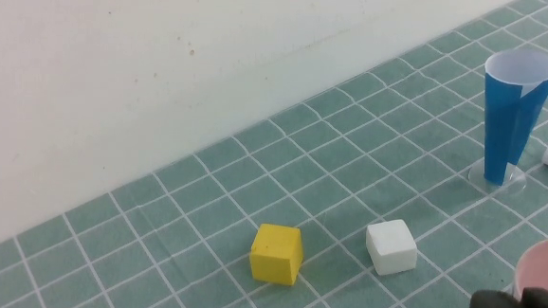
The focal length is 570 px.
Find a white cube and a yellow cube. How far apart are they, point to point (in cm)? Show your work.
White cube: at (390, 242), depth ≈ 48.0 cm
Yellow cube: at (276, 255), depth ≈ 47.5 cm
Offset across the image ≈ 9.5 cm
Depth offset = 48.0 − 47.5 = 0.5 cm
Straight-line distance = √(offset across the image² + depth offset²) = √(9.5² + 0.5²) = 9.5 cm
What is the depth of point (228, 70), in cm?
62.9
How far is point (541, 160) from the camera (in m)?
0.587
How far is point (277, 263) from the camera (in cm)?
47.8
